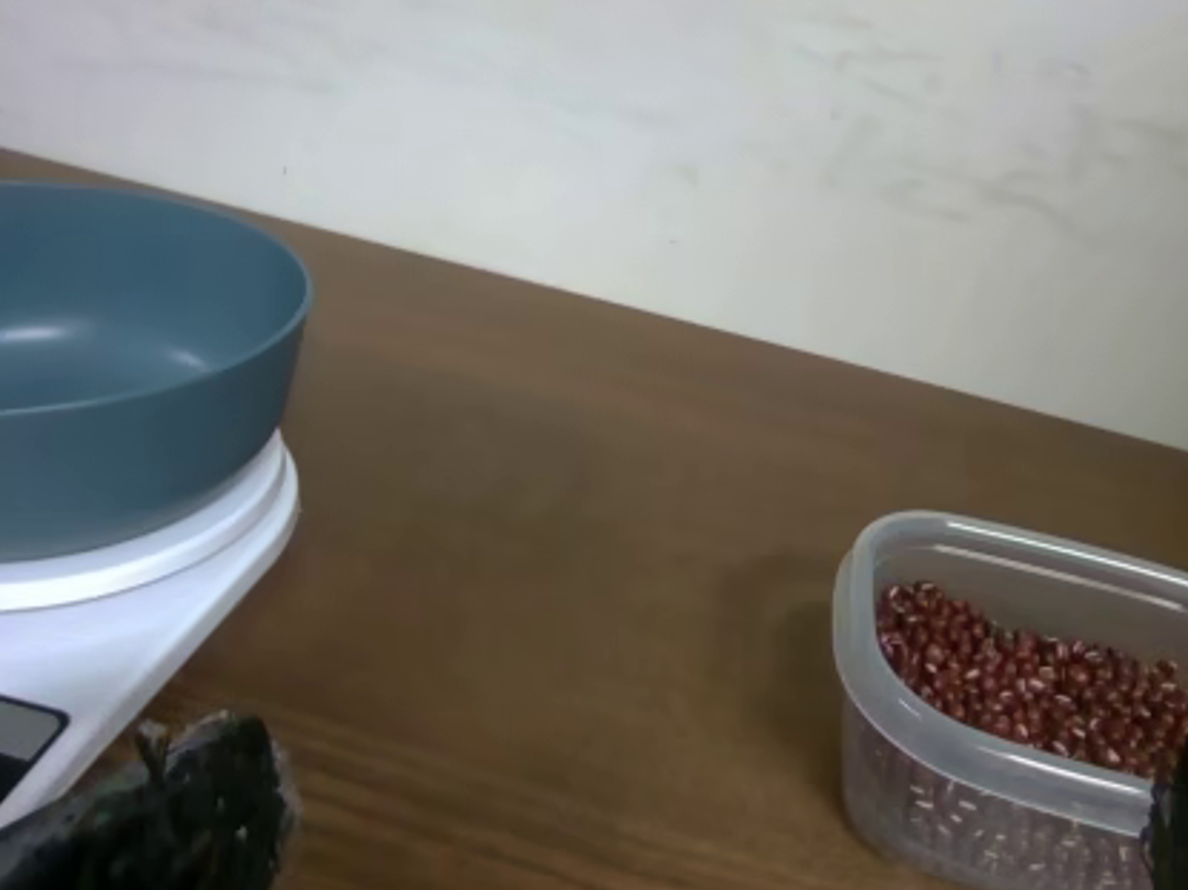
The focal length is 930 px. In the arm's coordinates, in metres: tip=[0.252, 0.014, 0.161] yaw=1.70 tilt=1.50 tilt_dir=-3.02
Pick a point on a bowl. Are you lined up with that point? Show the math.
Bowl: at (55, 359)
Spot straight below the gripper: below the image
Error right in the image ≈ -0.238 m
Error up in the image ≈ 0.250 m
Image right, in the arm's axes = (cos(yaw), sin(yaw)) = (cos(1.70), sin(1.70)) = (-0.129, 0.992)
Image up, in the arm's axes = (-sin(yaw), cos(yaw)) = (-0.992, -0.129)
Move = error right × image right + error up × image up = -0.238 × (-0.129, 0.992) + 0.250 × (-0.992, -0.129) = (-0.217, -0.268) m
Goal = tip + move = (0.252, 0.014) + (-0.217, -0.268) = (0.035, -0.254) m
Distance to move = √((-0.217)² + (-0.268)²) = 0.345 m
Lined up (within 0.02 m)? 0.345 ≥ 0.02, so no
